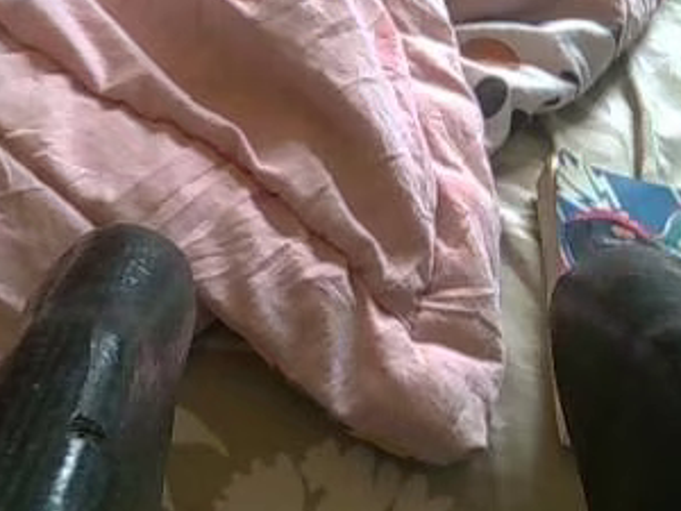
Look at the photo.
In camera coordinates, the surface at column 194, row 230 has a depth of 31.4cm.
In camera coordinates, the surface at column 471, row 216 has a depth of 37.2cm.
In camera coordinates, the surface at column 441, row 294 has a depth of 35.2cm.
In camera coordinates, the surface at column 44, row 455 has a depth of 6.1cm.
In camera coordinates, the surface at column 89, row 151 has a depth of 32.2cm.
